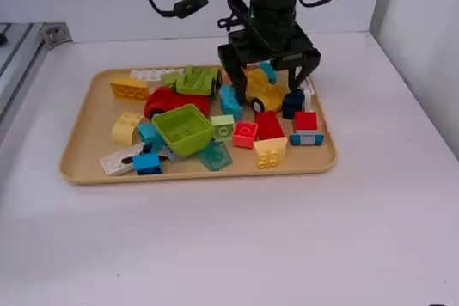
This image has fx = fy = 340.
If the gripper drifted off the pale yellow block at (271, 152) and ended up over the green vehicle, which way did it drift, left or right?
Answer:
left
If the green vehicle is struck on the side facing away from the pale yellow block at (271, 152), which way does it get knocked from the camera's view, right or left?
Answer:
right
